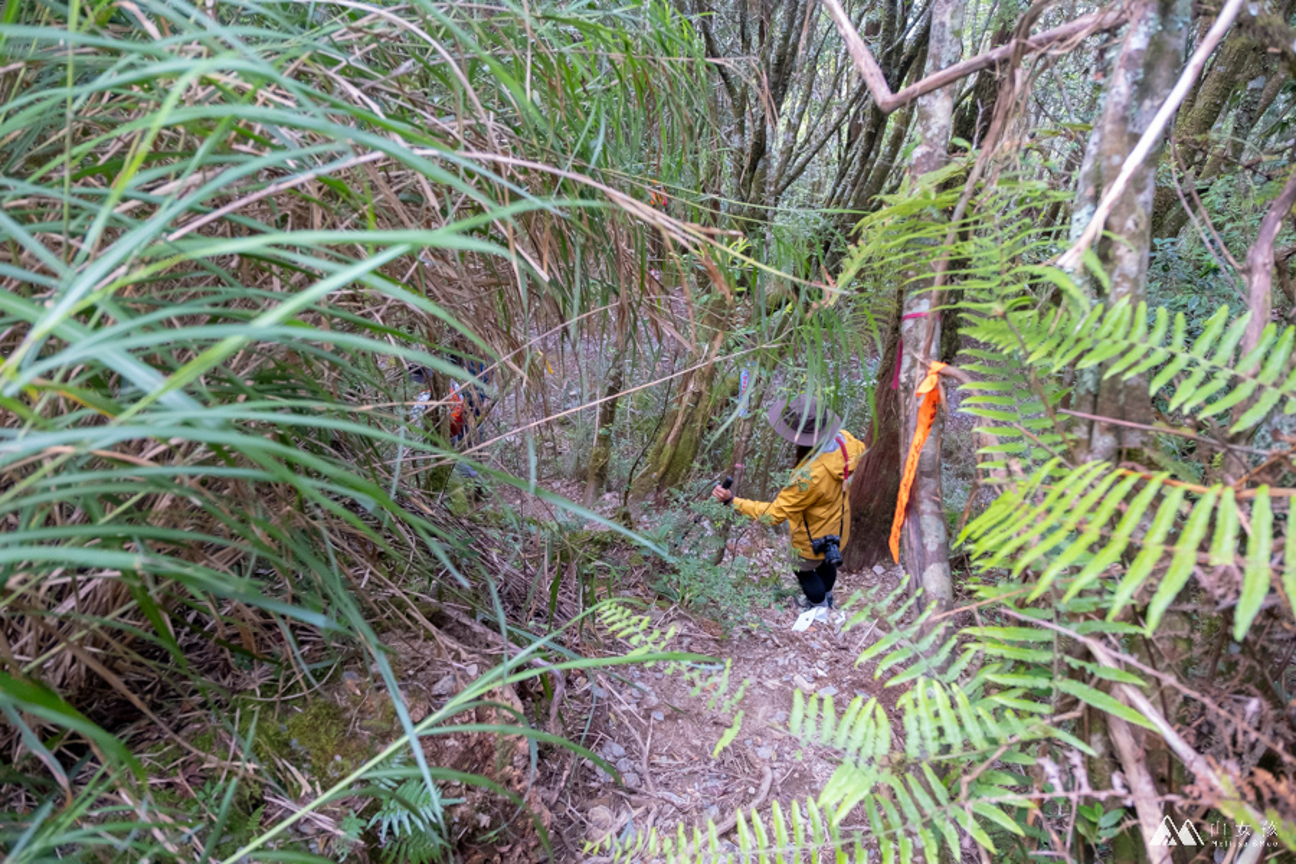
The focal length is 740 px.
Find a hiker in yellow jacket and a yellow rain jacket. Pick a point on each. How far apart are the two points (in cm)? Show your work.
Hiker in yellow jacket: pixel (810, 493), depth ≈ 404.3 cm
Yellow rain jacket: pixel (812, 498), depth ≈ 407.6 cm
Offset across the image ≈ 4.1 cm
Depth offset = 407.6 - 404.3 = 3.3 cm
Total distance = sqrt(offset across the image^2 + depth offset^2) = sqrt(4.1^2 + 3.3^2) = 5.3 cm
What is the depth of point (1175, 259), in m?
4.07
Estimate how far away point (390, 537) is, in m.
2.15
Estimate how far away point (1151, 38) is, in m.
1.46
